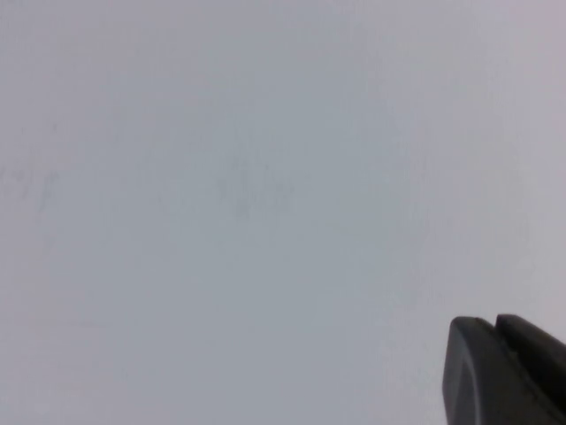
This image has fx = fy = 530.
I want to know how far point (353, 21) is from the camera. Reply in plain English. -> It's 40 cm away.
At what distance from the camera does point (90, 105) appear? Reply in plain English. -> 39 cm.
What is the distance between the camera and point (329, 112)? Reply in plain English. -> Looks like 41 cm.
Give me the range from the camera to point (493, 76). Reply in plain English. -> I'd estimate 42 cm.
